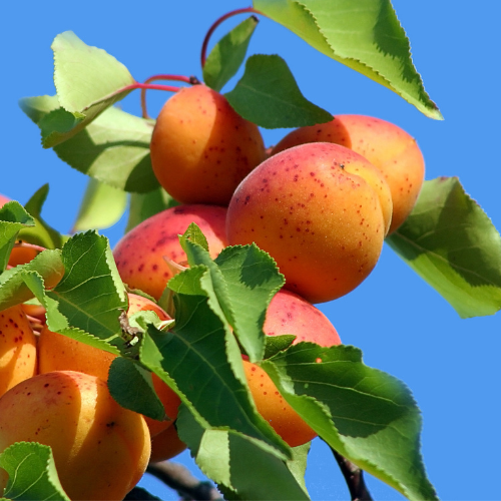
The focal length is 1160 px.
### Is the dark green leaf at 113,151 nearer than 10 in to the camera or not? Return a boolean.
false

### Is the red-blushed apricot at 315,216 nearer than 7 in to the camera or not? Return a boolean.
false

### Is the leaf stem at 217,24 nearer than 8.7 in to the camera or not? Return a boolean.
false

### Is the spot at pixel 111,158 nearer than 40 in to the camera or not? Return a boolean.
true

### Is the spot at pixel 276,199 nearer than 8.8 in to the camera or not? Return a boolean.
false

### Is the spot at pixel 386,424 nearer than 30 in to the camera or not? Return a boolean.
true

